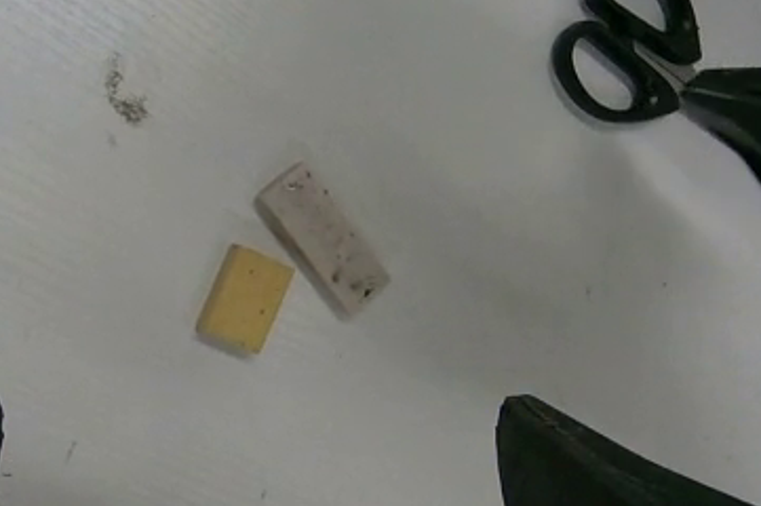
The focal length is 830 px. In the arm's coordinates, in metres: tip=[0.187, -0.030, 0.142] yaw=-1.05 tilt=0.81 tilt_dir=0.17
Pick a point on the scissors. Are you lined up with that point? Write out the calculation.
Scissors: pixel (654, 57)
Spot straight below the gripper: (121, 310)
Gap right in the image ≈ 0.211 m
Gap up in the image ≈ 0.093 m
Image right, in the arm's axes = (cos(yaw), sin(yaw)) = (cos(-1.05), sin(-1.05)) = (0.498, -0.867)
Image up, in the arm's axes = (-sin(yaw), cos(yaw)) = (0.867, 0.498)
Move = gap right × image right + gap up × image up = 0.211 × (0.498, -0.867) + 0.093 × (0.867, 0.498) = (0.186, -0.137) m
Goal = tip + move = (0.187, -0.030) + (0.186, -0.137) = (0.373, -0.167) m
Length of the move = √(0.186² + (-0.137)²) = 0.231 m
Lined up (within 0.02 m)? 0.231 ≥ 0.02, so no
